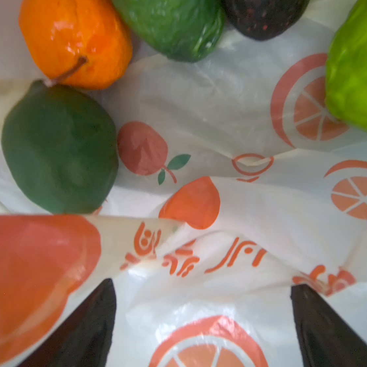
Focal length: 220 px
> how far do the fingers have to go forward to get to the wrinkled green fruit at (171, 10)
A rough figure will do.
7 cm.
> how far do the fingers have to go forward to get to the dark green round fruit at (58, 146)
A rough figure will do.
6 cm.
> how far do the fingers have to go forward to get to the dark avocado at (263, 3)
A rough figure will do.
8 cm.
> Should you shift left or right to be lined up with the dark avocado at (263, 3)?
Right.
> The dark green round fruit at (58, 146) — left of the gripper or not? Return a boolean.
True
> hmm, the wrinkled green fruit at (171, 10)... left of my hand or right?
Left.
